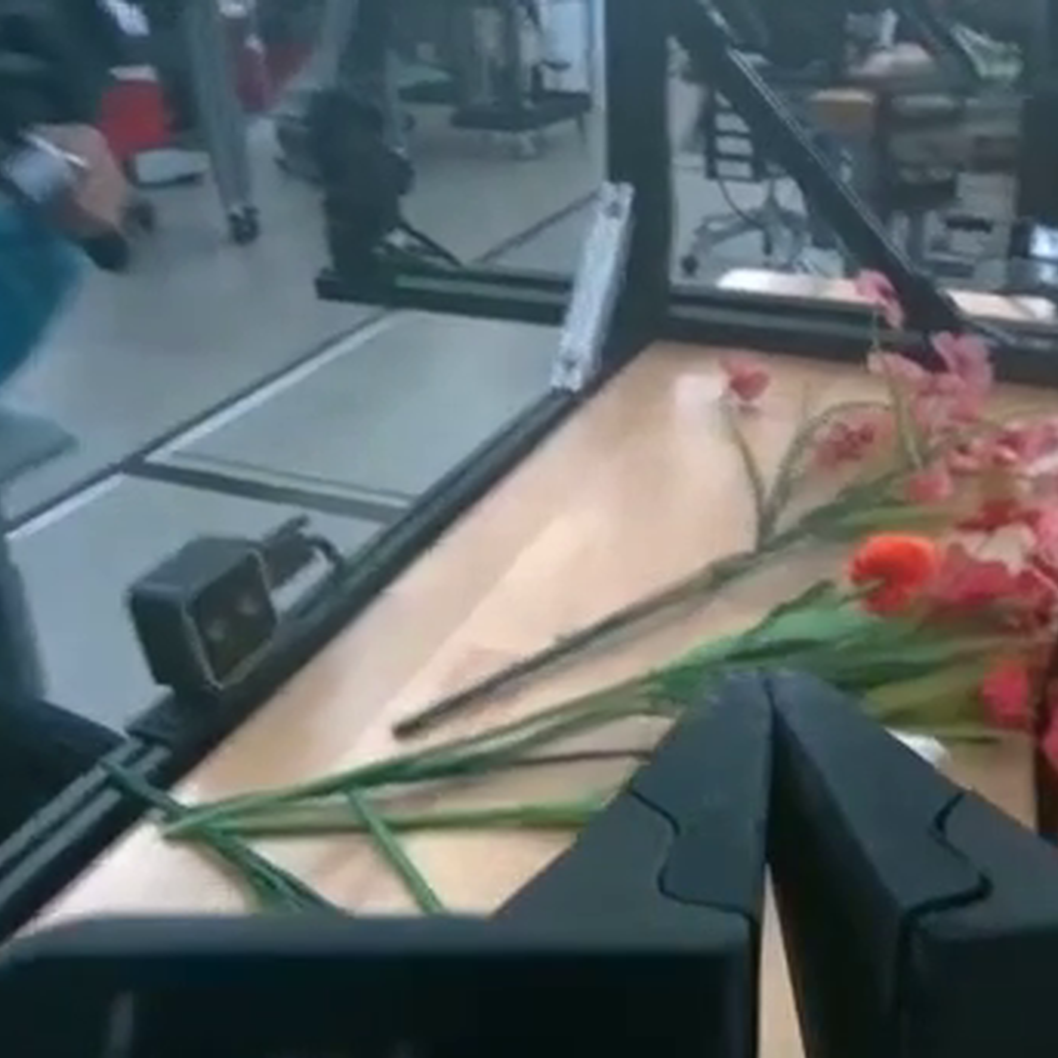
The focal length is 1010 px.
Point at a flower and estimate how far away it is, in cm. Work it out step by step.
Pixel: (892, 569)
Endpoints: (849, 573), (933, 573)
Span in the image = 933 - 849 = 84 px
Real span ≈ 3.5 cm
Depth = focal length · real span / span in the image = 1010 · 3.5 / 84 = 42.1 cm
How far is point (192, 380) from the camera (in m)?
2.708
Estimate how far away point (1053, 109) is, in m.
0.356
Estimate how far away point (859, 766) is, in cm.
7.9
